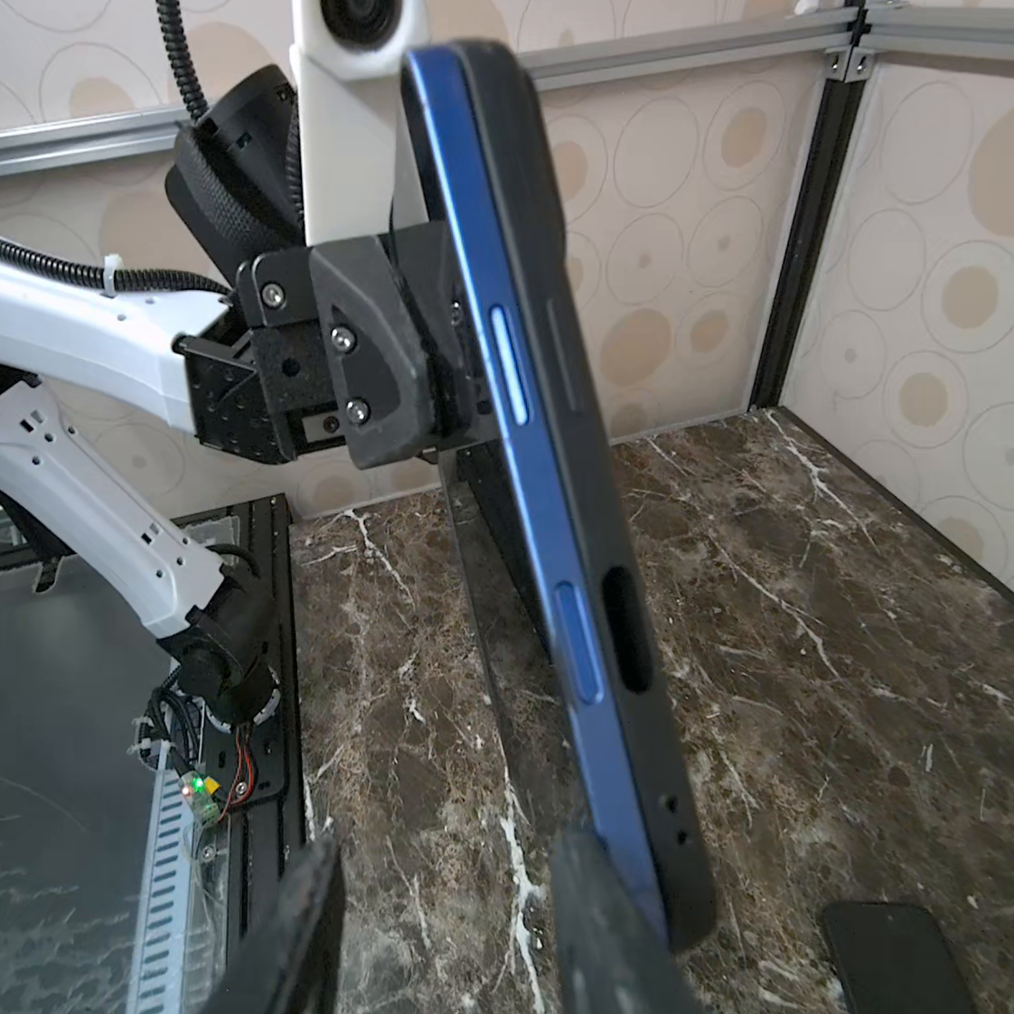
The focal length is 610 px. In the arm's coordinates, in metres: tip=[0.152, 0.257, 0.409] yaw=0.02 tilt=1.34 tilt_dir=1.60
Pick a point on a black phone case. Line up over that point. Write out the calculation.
Black phone case: pixel (501, 89)
Where the gripper would land: below the picture
Offset right in the picture ≈ 0.016 m
Offset up in the picture ≈ 0.077 m
Picture right, in the arm's axes = (cos(yaw), sin(yaw)) = (cos(0.02), sin(0.02)) = (1.000, 0.020)
Picture up, in the arm's axes = (-sin(yaw), cos(yaw)) = (-0.020, 1.000)
Move = offset right * picture right + offset up * picture up = 0.016 * (1.000, 0.020) + 0.077 * (-0.020, 1.000) = (0.014, 0.077) m
Target = tip + move = (0.152, 0.257) + (0.014, 0.077) = (0.166, 0.334) m
Length of the move = sqrt(0.014^2 + 0.077^2) = 0.078 m
Already lined up (within 0.02 m)? 0.078 >= 0.02, so no
